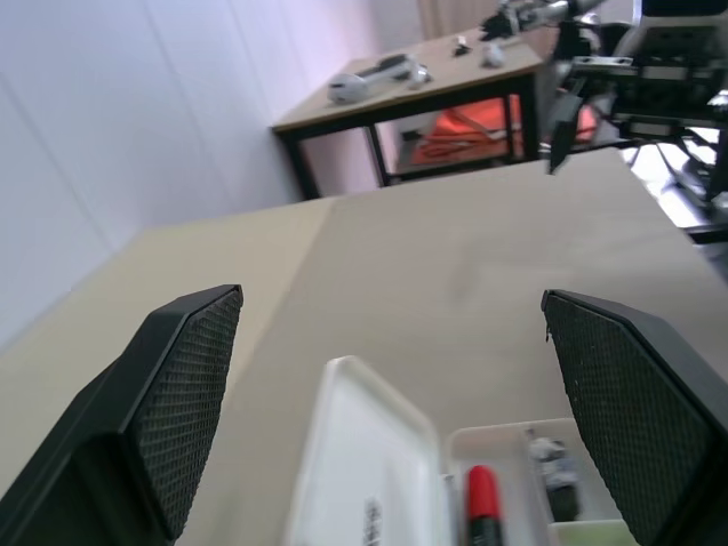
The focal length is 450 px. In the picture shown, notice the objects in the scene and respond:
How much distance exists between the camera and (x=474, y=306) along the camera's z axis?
14.95 inches

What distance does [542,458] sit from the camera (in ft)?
0.765

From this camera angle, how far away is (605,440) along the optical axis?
0.079 metres

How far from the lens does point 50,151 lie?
0.647 metres

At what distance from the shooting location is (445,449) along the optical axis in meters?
0.264

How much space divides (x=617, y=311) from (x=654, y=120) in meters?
0.270

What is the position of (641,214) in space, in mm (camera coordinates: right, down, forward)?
(269, -57, 433)

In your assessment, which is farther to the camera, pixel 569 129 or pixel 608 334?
pixel 569 129

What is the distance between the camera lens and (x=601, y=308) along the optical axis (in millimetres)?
81

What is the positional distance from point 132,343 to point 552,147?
1.069 ft

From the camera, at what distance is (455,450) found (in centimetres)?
26.1

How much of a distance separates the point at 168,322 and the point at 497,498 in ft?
0.696

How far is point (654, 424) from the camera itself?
0.218 feet

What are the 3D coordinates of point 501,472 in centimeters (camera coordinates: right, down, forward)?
(7.5, 11.0, 24.6)

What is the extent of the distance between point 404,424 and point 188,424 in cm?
21.4

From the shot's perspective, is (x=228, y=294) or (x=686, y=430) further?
(x=228, y=294)

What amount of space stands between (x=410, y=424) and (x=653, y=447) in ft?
0.714

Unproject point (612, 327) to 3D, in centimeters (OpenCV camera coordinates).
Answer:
(4.2, 0.9, 7.6)

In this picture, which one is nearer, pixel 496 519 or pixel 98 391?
pixel 98 391

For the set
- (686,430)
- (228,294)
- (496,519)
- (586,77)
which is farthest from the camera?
(586,77)

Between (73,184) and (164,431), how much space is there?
0.753m

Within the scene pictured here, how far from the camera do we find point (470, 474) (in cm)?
24.4

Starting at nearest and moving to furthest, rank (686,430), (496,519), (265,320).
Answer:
(686,430), (496,519), (265,320)
